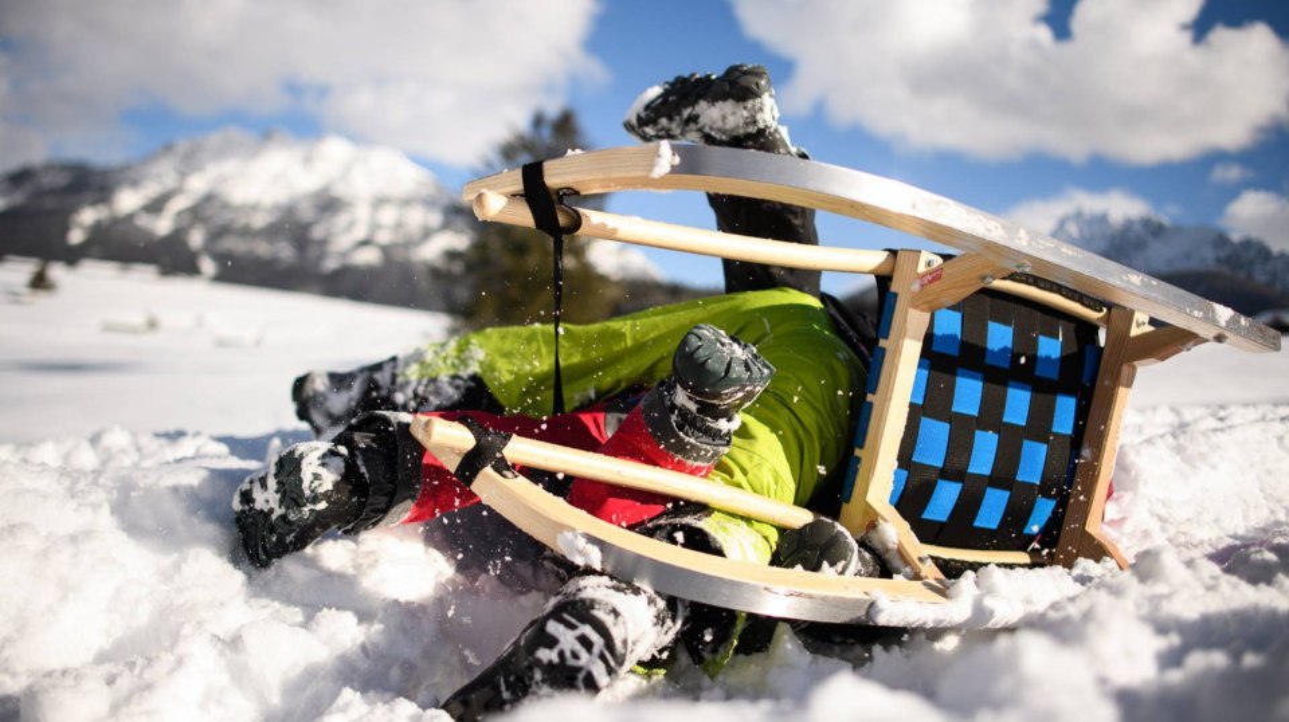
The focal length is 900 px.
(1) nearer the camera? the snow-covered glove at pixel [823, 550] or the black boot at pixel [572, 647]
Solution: The black boot
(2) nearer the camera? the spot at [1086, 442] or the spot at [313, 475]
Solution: The spot at [313, 475]
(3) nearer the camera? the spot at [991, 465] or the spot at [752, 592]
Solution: The spot at [752, 592]
